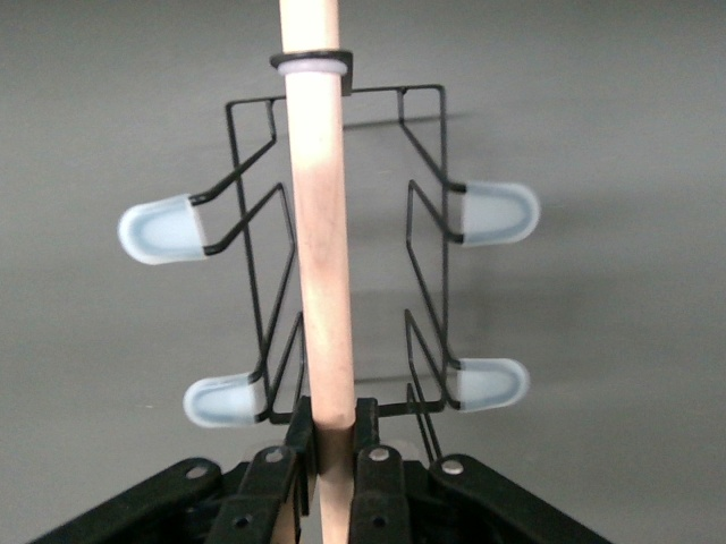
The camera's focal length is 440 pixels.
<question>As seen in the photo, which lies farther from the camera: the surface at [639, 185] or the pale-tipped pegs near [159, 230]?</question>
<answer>The surface at [639, 185].</answer>
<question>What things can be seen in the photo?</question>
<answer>Wooden rod, black wire rack, black gripper</answer>
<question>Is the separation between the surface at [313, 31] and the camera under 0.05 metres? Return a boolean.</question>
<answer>False</answer>
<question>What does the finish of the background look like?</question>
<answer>Mostly smooth, with soft shadows</answer>
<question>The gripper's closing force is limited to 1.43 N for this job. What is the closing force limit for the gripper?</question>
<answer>The closing force limit is 1.43 N.</answer>
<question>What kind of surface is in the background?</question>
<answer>A plain grey surface</answer>
